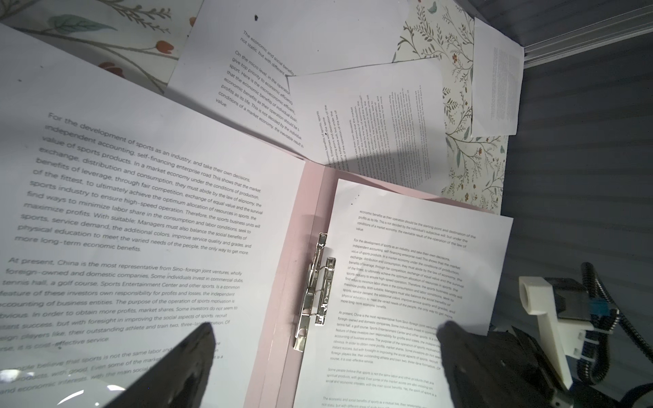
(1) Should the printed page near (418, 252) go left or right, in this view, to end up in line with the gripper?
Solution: Left.
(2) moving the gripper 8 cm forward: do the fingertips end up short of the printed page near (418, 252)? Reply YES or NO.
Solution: YES.
